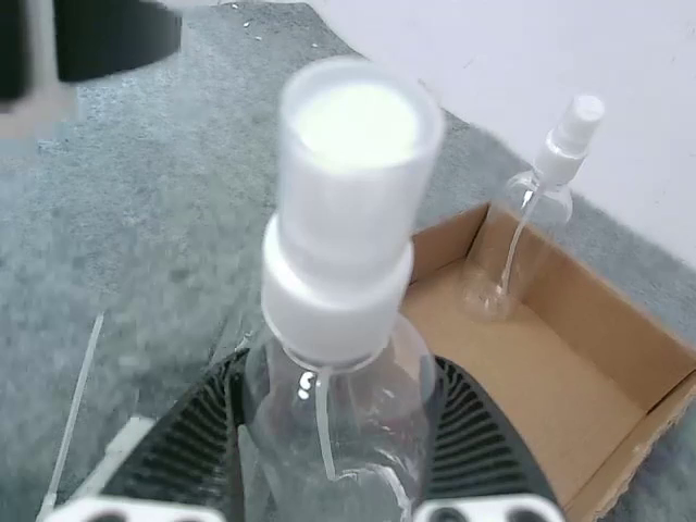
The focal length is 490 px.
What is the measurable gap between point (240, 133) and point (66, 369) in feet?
0.838

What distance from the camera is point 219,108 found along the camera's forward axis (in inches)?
18.00

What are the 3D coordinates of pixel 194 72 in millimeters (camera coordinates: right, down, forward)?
(-166, -192, 498)

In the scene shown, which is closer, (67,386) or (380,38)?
(67,386)

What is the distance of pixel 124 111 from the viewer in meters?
0.419

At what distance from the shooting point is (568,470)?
0.860 feet

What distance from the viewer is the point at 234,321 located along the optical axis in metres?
0.276

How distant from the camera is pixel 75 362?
9.55 inches

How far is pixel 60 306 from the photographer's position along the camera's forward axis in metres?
0.264

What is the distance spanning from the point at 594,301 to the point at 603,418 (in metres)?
0.070

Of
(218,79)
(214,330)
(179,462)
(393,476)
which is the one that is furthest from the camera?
(218,79)

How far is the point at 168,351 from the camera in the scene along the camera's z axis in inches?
10.10

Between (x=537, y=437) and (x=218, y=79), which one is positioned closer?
(x=537, y=437)

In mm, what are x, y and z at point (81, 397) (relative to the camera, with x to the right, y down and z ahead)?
(-122, 60, 217)

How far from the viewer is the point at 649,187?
434 millimetres

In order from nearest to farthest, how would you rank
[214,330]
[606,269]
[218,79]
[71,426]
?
[71,426], [214,330], [606,269], [218,79]

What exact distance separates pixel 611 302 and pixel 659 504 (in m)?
0.112

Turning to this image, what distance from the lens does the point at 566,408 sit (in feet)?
0.959

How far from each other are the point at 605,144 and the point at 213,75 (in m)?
0.385

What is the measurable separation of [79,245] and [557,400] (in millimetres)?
301

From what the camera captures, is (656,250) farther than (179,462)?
Yes

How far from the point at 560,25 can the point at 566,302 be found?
27.1 centimetres

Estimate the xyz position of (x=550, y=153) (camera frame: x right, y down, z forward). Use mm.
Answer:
(100, -56, 255)
